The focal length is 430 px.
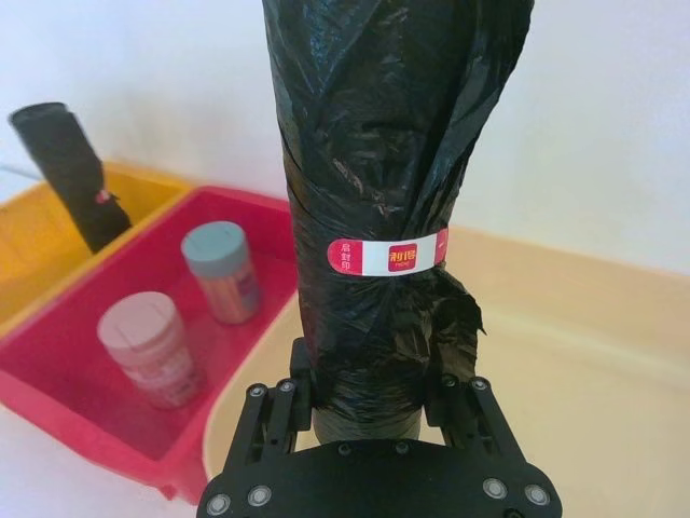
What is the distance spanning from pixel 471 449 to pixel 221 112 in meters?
0.389

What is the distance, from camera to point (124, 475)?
0.710 feet

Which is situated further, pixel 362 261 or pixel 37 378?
pixel 37 378

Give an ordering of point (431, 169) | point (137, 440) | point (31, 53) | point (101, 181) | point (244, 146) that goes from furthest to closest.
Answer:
1. point (31, 53)
2. point (244, 146)
3. point (101, 181)
4. point (137, 440)
5. point (431, 169)

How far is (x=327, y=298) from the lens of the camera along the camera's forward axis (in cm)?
12.0

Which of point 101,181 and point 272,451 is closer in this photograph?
point 272,451

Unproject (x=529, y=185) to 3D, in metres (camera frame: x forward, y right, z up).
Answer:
(0.304, 0.132, 0.053)

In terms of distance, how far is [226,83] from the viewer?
0.393 meters

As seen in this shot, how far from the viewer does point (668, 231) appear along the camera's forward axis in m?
0.271

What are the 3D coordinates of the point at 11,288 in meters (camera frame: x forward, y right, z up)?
(0.418, -0.334, -0.029)

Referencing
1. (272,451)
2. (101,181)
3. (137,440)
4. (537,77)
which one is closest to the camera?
(272,451)

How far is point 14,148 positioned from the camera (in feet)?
1.850

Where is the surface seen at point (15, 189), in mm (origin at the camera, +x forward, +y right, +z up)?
(536, -423, 89)

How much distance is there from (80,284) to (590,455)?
38.3 cm

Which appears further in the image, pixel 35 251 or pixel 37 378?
pixel 35 251

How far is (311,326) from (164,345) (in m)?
0.174

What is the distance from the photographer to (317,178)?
0.095 metres

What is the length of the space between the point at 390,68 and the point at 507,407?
0.283 meters

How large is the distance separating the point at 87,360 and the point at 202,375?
100mm

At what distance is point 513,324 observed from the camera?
0.349 m

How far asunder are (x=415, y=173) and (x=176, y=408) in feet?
0.952

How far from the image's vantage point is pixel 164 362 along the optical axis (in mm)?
275

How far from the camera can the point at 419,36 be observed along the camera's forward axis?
7.5 centimetres
